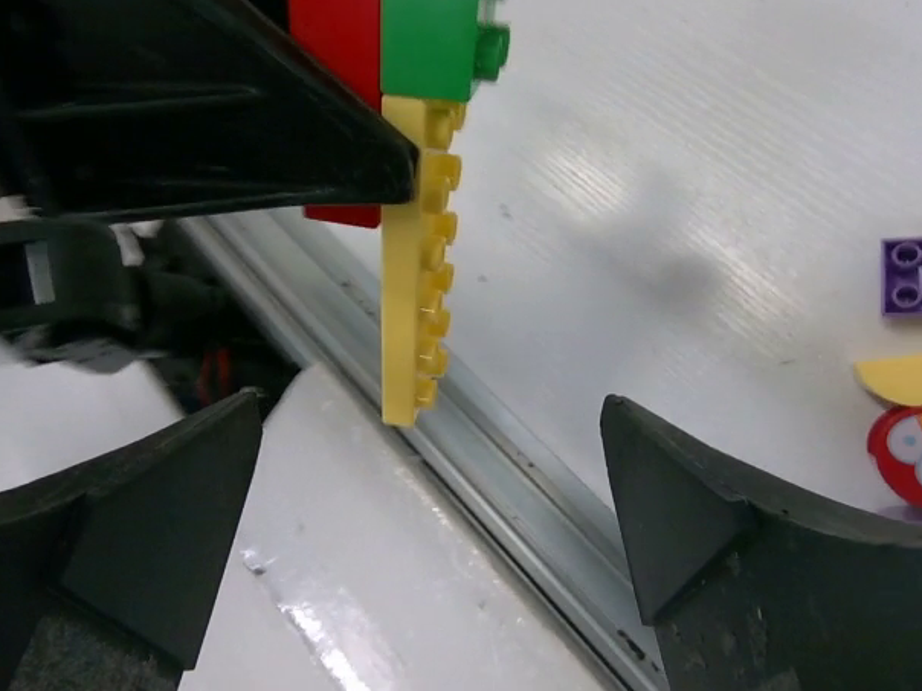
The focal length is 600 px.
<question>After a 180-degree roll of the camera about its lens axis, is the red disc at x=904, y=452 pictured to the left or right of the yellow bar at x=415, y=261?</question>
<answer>left</answer>
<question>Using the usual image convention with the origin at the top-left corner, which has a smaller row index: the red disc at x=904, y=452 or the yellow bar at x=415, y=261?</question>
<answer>the yellow bar</answer>
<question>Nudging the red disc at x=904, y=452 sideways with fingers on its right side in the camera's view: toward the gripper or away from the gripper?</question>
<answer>toward the gripper</answer>
